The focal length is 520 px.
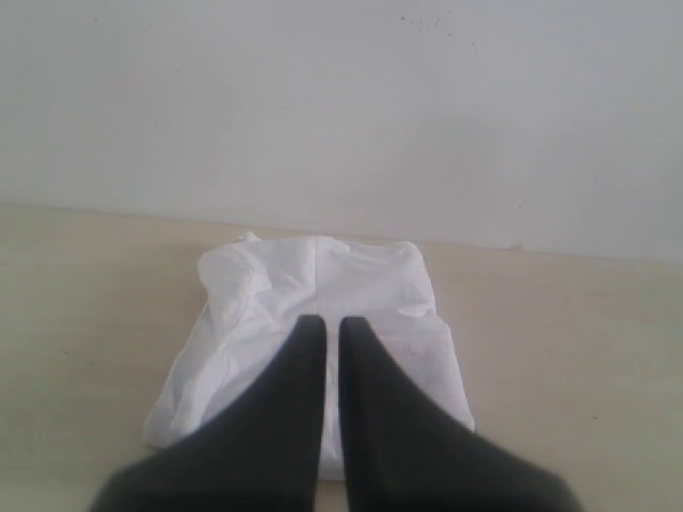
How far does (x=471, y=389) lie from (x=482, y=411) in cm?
2.5

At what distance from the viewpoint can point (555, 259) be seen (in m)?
0.738

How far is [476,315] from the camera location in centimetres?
57.9

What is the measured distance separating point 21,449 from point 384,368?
1.229 feet

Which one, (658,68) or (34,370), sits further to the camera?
(658,68)

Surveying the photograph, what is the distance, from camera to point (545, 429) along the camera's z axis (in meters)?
0.433

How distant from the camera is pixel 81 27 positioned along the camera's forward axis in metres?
0.601

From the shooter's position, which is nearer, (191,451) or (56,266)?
(191,451)

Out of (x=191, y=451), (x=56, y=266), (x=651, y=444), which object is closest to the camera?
(x=191, y=451)

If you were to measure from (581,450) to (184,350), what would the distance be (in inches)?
12.99

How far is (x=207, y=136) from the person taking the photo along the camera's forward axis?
0.665 meters

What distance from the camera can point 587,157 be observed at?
26.86 inches

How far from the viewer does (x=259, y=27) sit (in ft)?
1.978

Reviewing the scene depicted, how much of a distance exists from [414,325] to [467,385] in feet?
0.227

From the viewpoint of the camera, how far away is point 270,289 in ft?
1.692

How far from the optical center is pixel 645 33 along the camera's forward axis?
1.992 feet

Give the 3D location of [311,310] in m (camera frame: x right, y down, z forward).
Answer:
(-0.027, 0.075, 0.500)

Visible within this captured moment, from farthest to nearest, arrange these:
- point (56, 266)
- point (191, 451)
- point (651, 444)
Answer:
point (56, 266) > point (651, 444) > point (191, 451)

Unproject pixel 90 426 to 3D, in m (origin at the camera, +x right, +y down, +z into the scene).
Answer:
(-0.183, 0.142, 0.390)

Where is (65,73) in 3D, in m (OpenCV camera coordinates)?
(-0.323, -0.188, 0.626)

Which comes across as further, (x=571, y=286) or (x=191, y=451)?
(x=571, y=286)

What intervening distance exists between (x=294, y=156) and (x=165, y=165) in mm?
167

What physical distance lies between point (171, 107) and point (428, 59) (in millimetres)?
316
